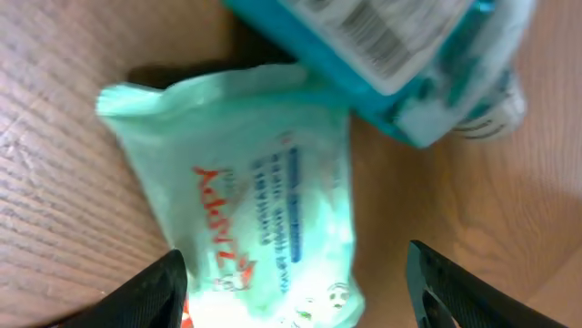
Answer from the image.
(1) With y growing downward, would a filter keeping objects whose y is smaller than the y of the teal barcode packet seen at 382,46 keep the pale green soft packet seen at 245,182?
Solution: no
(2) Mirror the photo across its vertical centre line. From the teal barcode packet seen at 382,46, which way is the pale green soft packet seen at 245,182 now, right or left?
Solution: right
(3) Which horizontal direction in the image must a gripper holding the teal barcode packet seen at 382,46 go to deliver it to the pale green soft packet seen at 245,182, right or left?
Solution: left
